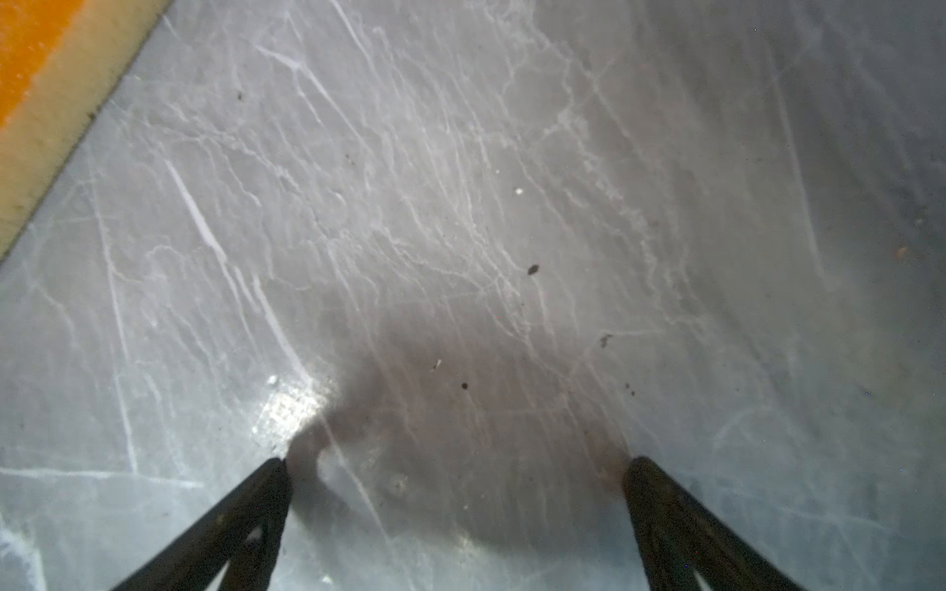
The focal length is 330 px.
Prompt: How far up or down in the gripper frame must the TCP shift to be aligned with the orange-topped rectangular foam sponge?
A. 10.1 centimetres up
B. 10.1 centimetres down
Response: A

Prompt: Side offset from my fingertips to the orange-topped rectangular foam sponge?
A. 9.6 centimetres left
B. 9.6 centimetres right
Response: A

Prompt: How far ahead of the fingertips is the orange-topped rectangular foam sponge, measured along the gripper's pointing direction?
A. 3.8 centimetres
B. 7.1 centimetres
Response: A

